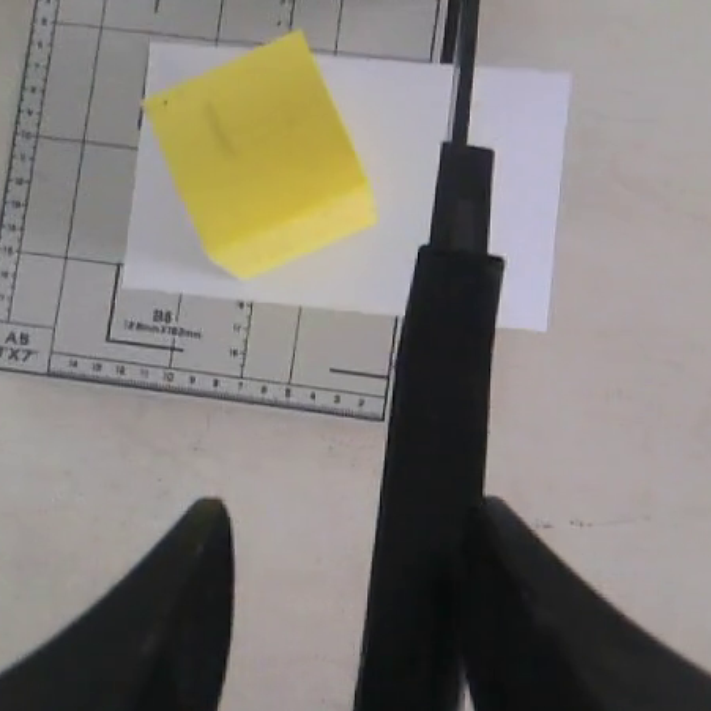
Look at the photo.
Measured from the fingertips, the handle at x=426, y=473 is 0.8 in away.
